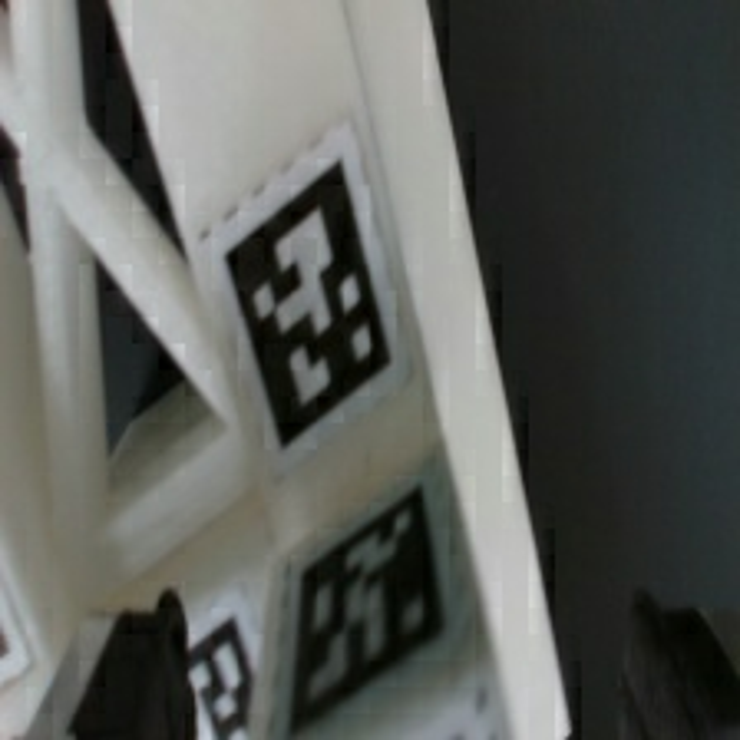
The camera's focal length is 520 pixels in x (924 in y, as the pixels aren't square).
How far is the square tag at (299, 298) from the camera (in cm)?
8.5
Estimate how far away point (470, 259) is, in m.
0.163
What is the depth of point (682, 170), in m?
0.184
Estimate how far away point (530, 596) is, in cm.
18.5
